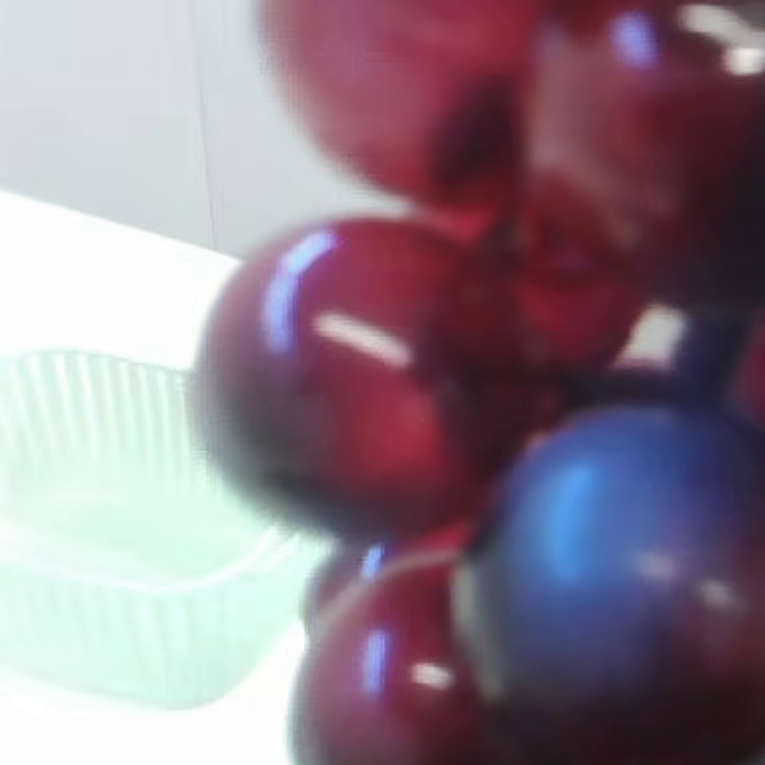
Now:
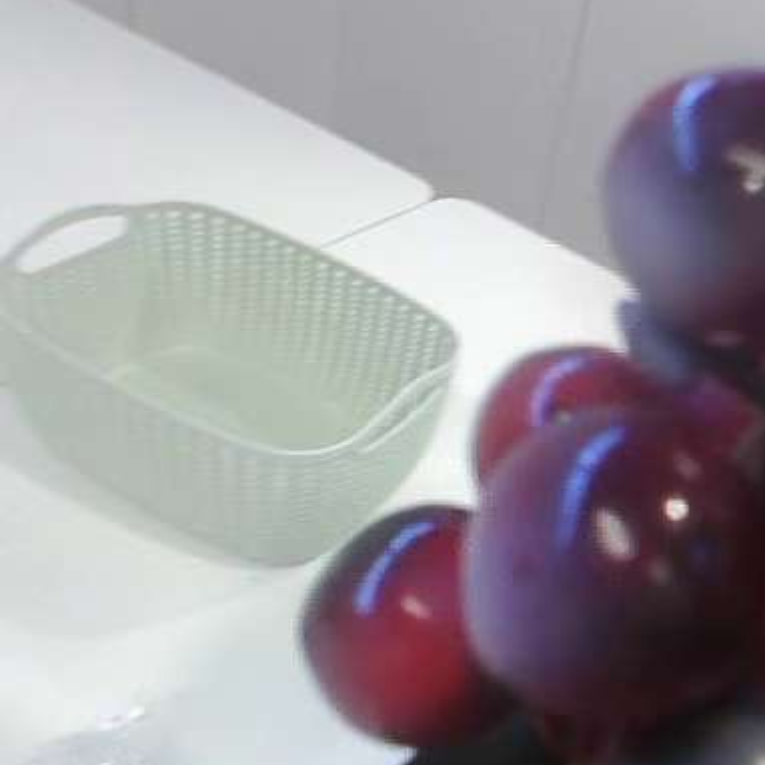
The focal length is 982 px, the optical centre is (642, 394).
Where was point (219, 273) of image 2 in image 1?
[91, 414]
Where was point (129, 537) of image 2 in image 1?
[31, 710]
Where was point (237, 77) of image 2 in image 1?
[102, 210]
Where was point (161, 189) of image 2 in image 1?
[25, 338]
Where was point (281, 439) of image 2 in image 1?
[184, 573]
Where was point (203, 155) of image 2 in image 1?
[66, 295]
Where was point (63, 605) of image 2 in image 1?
out of view
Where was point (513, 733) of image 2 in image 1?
on the gripper
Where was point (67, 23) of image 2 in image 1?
out of view
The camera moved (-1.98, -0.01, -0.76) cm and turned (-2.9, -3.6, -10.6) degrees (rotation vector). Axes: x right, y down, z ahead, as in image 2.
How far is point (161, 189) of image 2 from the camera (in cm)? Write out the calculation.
Match in image 1: (25, 338)
Lens distortion: too large to triangulate
Depth ≈ 73.8 cm
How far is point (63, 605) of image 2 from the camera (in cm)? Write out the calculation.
Match in image 1: out of view, so can't triangulate
Depth ≈ 44.8 cm
